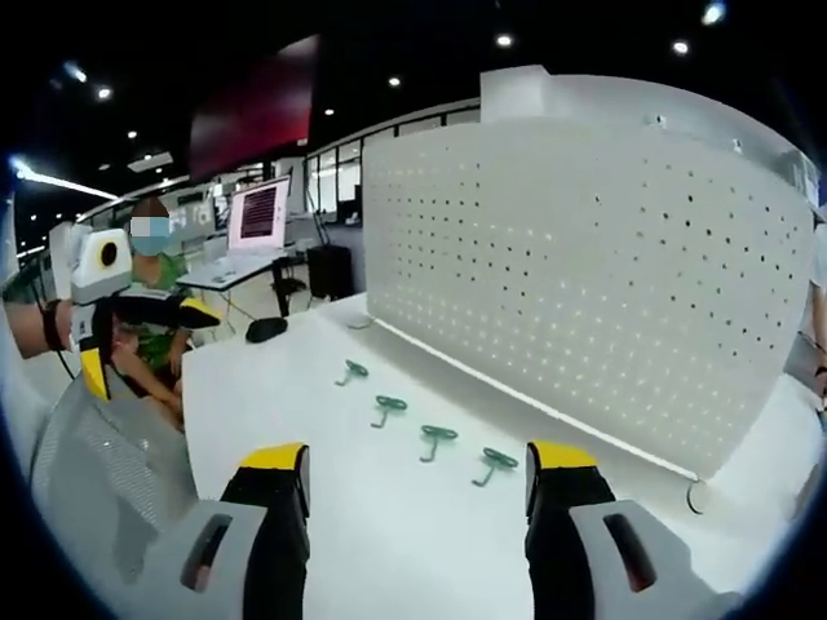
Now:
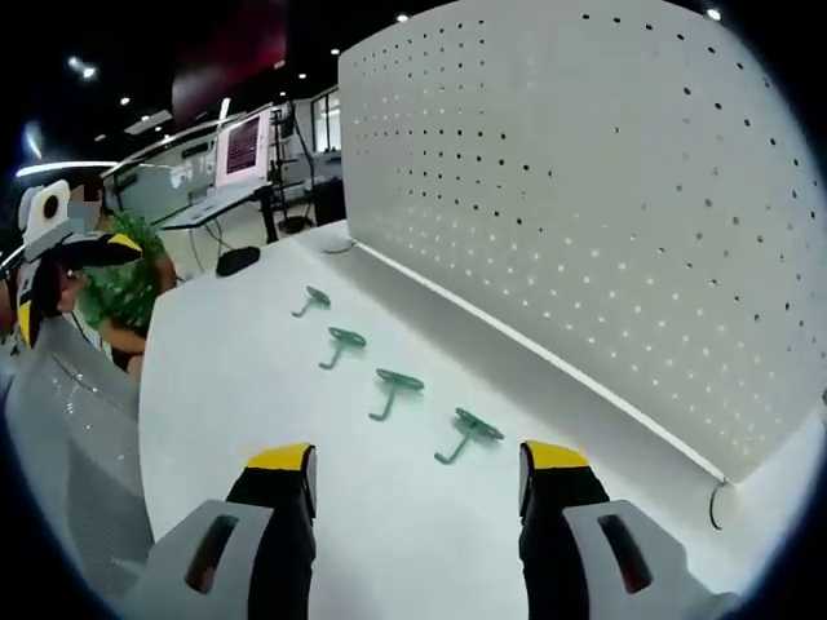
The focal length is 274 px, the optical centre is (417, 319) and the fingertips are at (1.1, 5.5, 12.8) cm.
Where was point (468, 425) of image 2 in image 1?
[493, 459]
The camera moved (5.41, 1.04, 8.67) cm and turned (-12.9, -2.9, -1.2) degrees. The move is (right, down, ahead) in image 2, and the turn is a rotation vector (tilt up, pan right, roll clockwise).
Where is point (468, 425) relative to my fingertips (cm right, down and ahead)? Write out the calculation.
Match in image 1: (493, 459)
Lens distortion: too large to triangulate
Depth by eye: about 20.7 cm
Right of the camera: about 4.1 cm
Down from the camera: about 8.6 cm
Offset = (right, down, depth) - fingertips = (4.1, 8.6, 20.7) - (1.1, 5.5, 12.8) = (3.0, 3.1, 7.9) cm
Between the fingers? no
